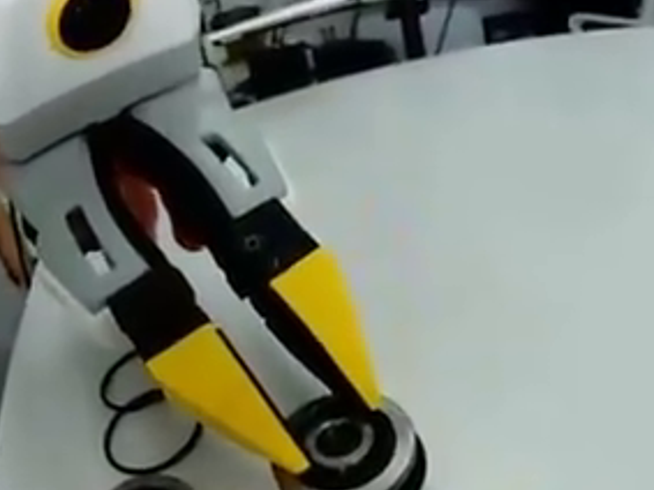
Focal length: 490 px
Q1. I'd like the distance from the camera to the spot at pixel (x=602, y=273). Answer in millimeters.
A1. 190 millimeters

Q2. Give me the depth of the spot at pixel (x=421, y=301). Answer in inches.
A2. 8.0 inches

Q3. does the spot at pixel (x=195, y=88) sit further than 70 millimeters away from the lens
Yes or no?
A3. yes

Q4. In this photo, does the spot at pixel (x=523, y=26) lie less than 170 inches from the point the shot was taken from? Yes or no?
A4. yes

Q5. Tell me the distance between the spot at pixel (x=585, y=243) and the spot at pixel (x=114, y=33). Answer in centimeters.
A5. 21.4 centimeters

